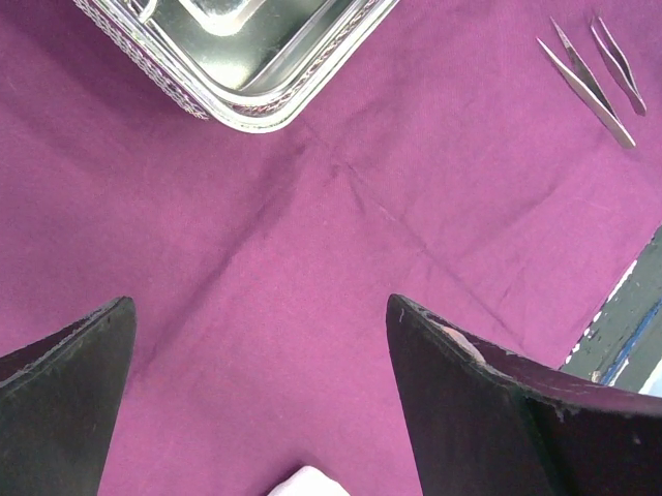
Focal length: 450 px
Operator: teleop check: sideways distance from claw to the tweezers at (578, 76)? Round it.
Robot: 23 centimeters to the right
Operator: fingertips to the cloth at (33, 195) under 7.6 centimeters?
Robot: nope
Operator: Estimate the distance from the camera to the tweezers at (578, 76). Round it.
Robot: 32 centimeters
